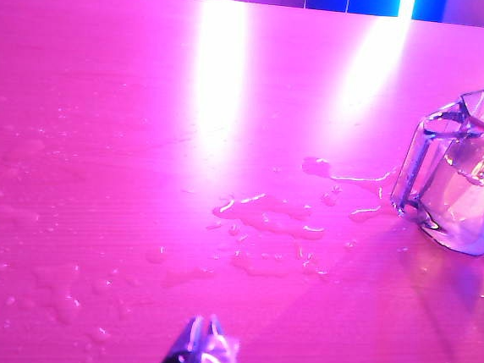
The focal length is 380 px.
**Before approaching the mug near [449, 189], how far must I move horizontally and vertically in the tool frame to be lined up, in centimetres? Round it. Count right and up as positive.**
[15, -6]

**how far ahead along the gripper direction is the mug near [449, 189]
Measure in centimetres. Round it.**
17

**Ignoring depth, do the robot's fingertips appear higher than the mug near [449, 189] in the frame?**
no

